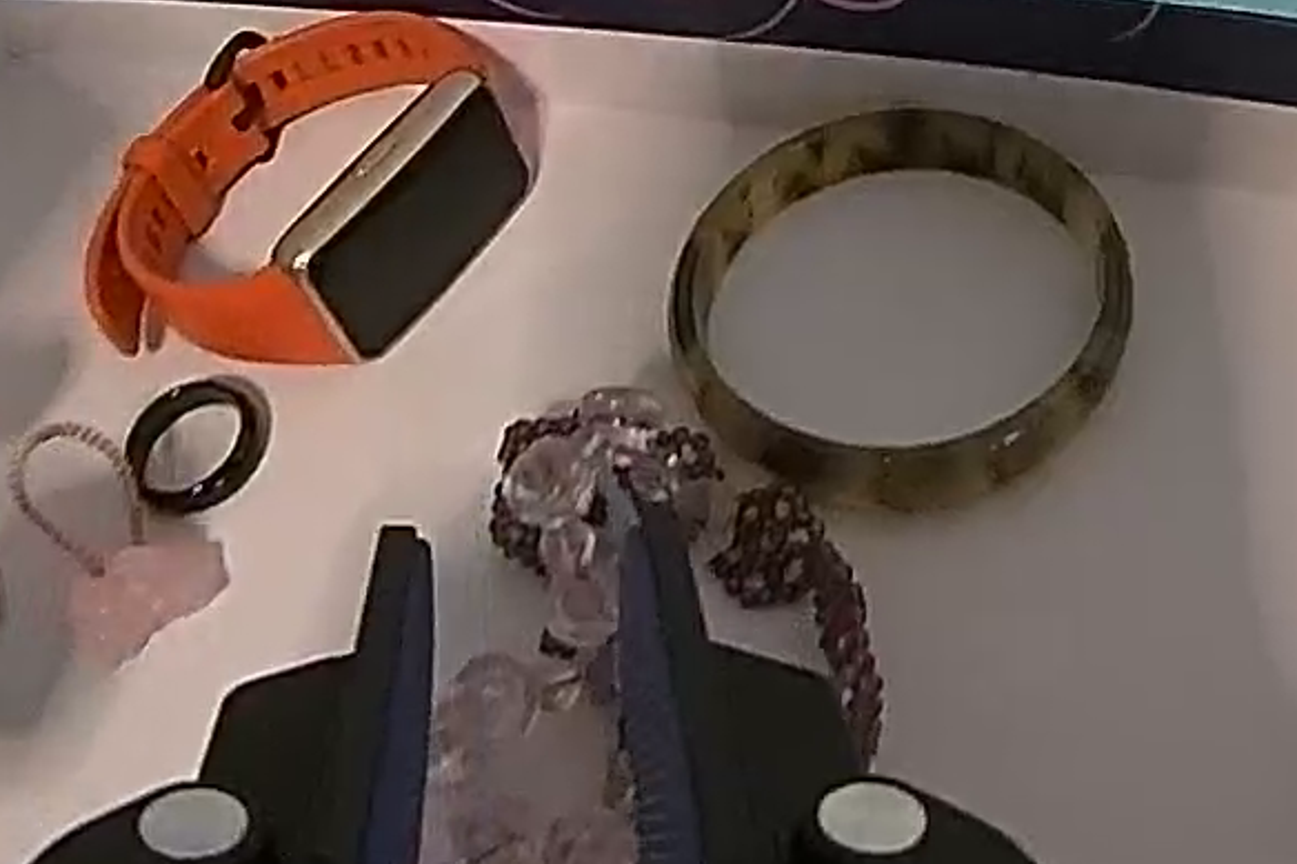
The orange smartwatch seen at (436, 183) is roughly 67 mm across.
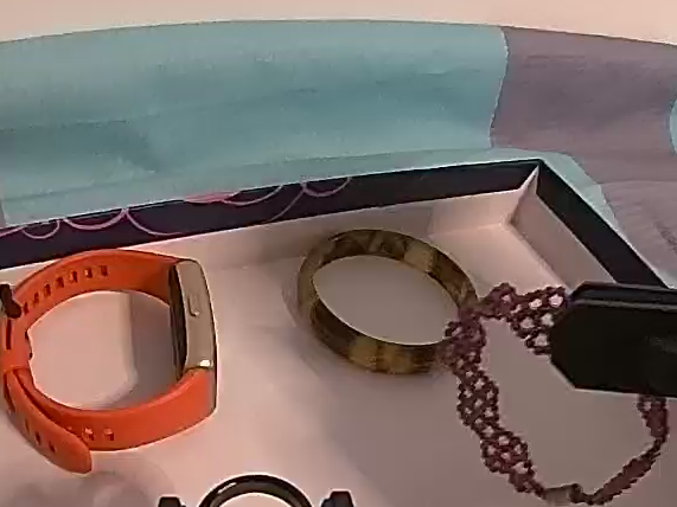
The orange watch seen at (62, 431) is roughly 60 mm across.
